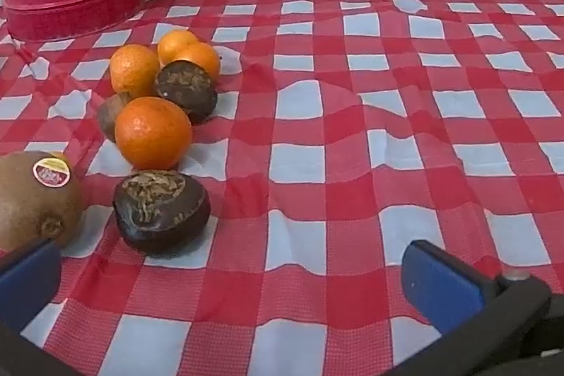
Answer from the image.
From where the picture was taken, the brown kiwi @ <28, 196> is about 218 mm away.
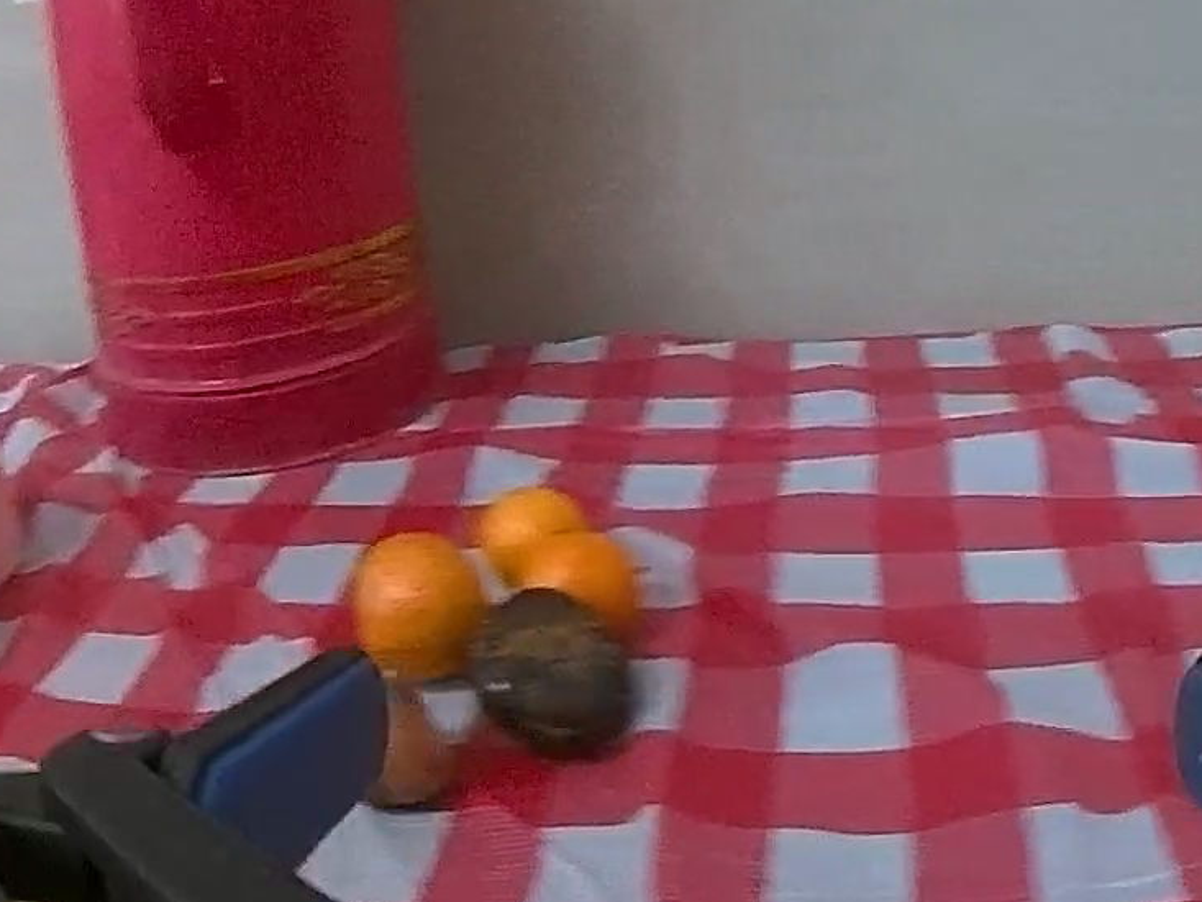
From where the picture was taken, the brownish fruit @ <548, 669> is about 273 mm away.
